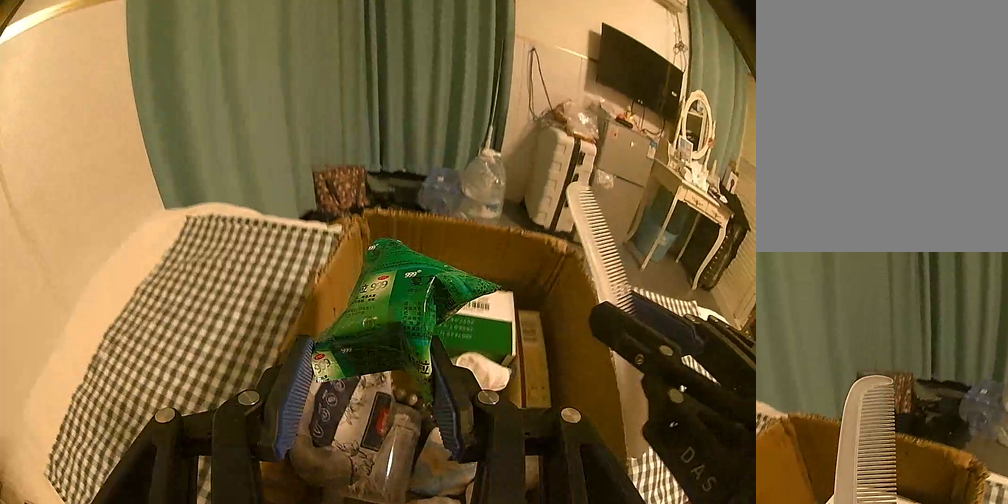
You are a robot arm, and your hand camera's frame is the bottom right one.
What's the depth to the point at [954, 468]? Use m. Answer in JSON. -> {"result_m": 0.232}
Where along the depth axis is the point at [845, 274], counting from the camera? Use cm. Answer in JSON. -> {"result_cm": 129.6}
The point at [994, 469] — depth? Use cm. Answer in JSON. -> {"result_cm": 126.6}
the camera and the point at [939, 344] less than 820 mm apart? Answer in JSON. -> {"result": false}
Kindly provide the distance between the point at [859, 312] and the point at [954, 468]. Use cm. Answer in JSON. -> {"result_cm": 132.4}
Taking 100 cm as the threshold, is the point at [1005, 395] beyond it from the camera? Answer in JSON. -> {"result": true}
